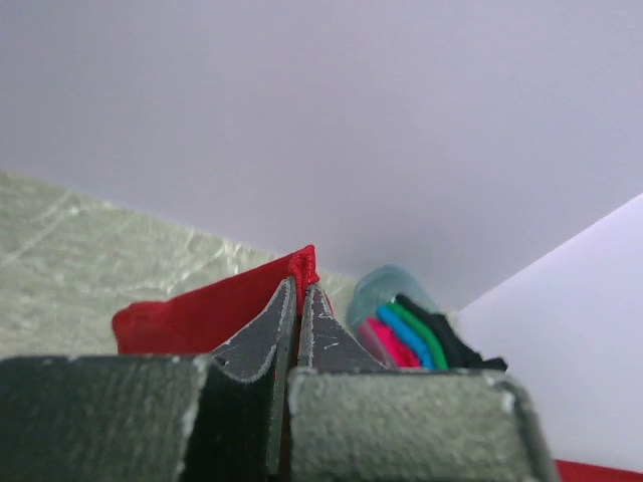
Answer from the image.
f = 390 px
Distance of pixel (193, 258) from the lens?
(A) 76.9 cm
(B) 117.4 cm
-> A
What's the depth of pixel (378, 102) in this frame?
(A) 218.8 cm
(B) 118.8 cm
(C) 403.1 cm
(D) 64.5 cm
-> D
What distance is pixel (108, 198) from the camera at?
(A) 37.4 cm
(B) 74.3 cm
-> B
